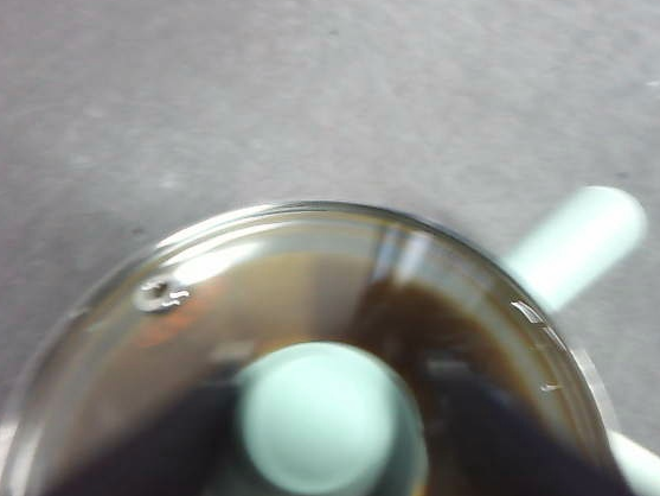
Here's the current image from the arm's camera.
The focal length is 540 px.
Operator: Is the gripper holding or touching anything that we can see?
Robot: No gripper fingers can be clearly made out, so nothing is plainly being held or touched.
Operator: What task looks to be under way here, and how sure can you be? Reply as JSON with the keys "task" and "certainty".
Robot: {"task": "possibly approaching a lidded pot to handle its lid", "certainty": "low"}
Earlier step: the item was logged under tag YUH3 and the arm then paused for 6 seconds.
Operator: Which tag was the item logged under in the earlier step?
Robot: Tag YUH3
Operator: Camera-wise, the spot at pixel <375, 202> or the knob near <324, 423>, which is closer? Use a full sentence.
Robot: Of the knob near <324, 423> and the spot at pixel <375, 202>, the one nearer the lens is the knob near <324, 423>.
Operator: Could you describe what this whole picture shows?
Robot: A round, see-through lid with a metal rim and a pale mint knob is seen from above, with a pale mint handle sticking out to the side. It sits against a plain grey surface, and the lid shows brownish tones and shiny reflections. The picture is a little blurry.
